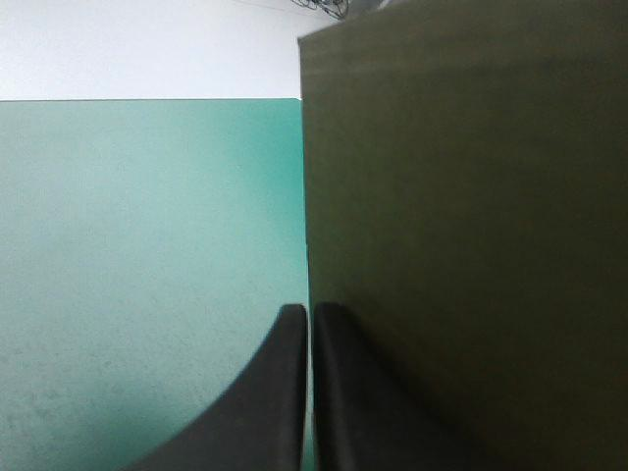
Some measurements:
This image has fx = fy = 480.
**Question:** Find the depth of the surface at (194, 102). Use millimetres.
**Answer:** 744 millimetres

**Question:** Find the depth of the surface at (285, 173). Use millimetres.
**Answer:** 771 millimetres

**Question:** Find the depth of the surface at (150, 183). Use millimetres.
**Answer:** 583 millimetres

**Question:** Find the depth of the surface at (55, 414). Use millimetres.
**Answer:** 373 millimetres

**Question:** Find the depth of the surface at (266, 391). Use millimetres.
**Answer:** 78 millimetres

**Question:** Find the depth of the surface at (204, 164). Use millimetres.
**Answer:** 664 millimetres

